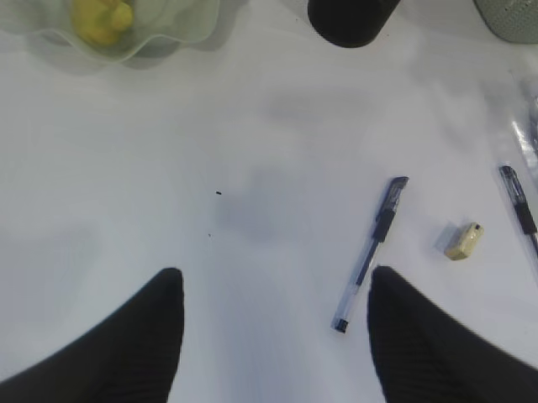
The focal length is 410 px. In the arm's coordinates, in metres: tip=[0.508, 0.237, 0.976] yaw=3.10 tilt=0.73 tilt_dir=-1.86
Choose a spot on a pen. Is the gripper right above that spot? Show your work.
Pen: pixel (369, 253)
Going straight down, the gripper lands at: (214, 317)
Offset right in the image ≈ 0.127 m
Offset up in the image ≈ 0.052 m
Image right, in the arm's axes = (cos(yaw), sin(yaw)) = (cos(3.10), sin(3.10)) = (-0.999, 0.042)
Image up, in the arm's axes = (-sin(yaw), cos(yaw)) = (-0.042, -0.999)
Move = offset right × image right + offset up × image up = 0.127 × (-0.999, 0.042) + 0.052 × (-0.042, -0.999) = (-0.129, -0.047) m
New position = tip + move = (0.508, 0.237) + (-0.129, -0.047) = (0.379, 0.190) m
Distance to move = √((-0.129)² + (-0.047)²) = 0.137 m
Lined up (within 0.02 m)? 0.137 ≥ 0.02, so no
